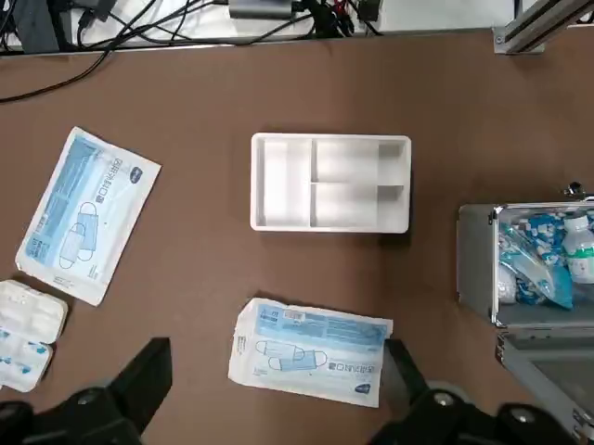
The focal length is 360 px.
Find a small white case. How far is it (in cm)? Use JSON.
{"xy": [28, 334], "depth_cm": 56.9}
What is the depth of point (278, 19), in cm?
54.7
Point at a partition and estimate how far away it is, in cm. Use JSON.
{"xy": [330, 182], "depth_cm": 56.4}
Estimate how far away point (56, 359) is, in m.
0.579
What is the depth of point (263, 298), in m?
0.575
